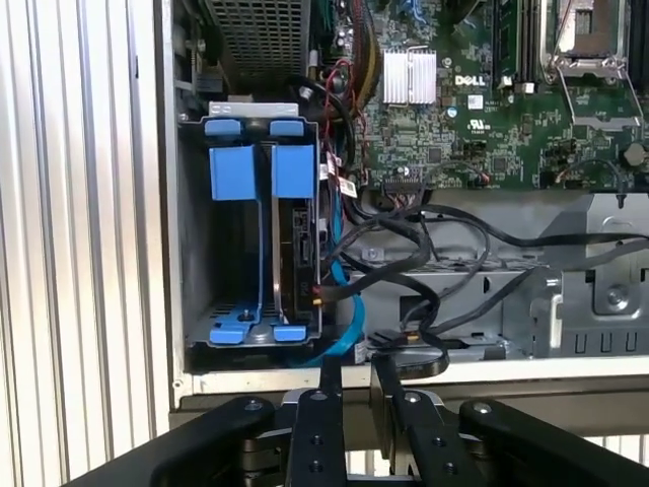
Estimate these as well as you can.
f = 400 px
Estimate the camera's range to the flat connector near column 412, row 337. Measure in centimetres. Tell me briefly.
The flat connector near column 412, row 337 is at a depth of 23.2 centimetres.

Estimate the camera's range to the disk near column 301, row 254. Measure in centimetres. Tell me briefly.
The disk near column 301, row 254 is at a depth of 21.0 centimetres.

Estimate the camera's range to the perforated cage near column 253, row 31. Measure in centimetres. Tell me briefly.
The perforated cage near column 253, row 31 is at a depth of 22.9 centimetres.

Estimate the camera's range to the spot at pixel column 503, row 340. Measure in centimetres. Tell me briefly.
The spot at pixel column 503, row 340 is at a depth of 26.2 centimetres.

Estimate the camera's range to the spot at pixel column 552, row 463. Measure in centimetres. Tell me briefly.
The spot at pixel column 552, row 463 is at a depth of 8.7 centimetres.

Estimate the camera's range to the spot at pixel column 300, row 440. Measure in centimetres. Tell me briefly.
The spot at pixel column 300, row 440 is at a depth of 9.4 centimetres.

